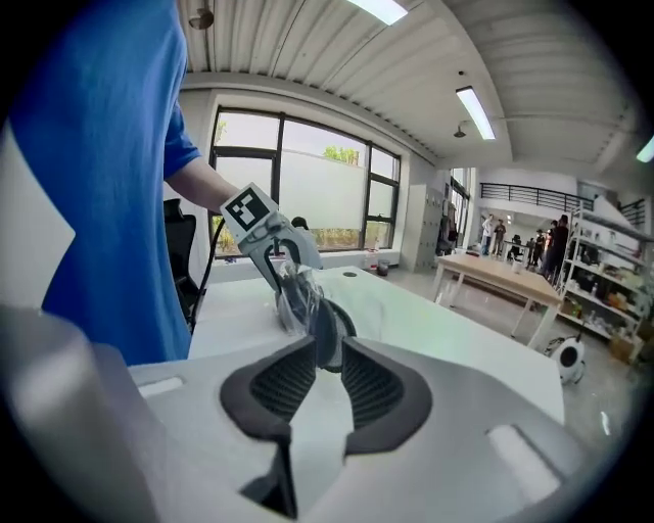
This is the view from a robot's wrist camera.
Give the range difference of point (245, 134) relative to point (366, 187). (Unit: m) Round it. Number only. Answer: -1.1
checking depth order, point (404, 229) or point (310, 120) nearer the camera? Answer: point (310, 120)
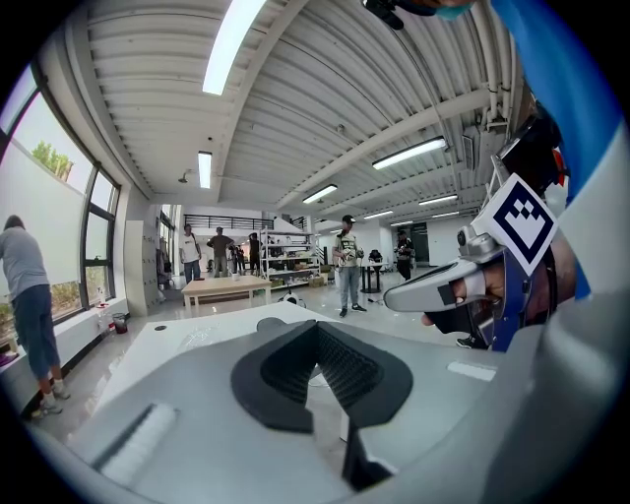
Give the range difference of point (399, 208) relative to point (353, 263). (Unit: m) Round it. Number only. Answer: 2.7
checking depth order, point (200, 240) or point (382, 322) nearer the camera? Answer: point (382, 322)
